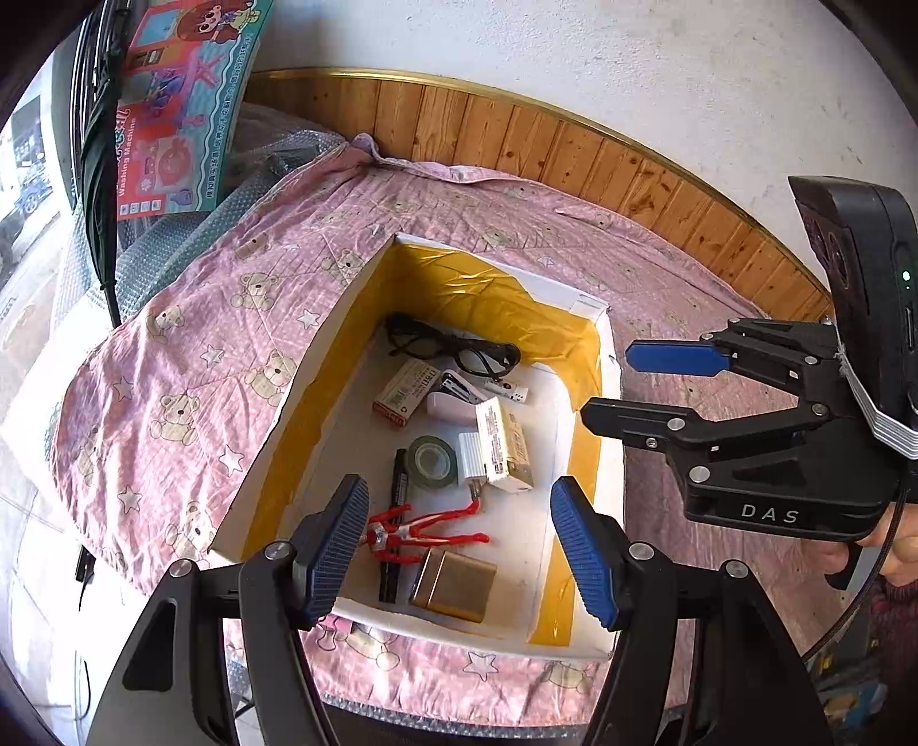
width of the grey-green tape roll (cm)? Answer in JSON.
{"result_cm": 4.7}
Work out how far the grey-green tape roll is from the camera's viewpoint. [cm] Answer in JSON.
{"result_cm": 30.9}
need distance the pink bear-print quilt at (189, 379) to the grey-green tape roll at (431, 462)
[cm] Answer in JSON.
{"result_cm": 27.7}
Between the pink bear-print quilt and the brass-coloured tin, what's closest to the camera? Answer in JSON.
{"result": "brass-coloured tin"}
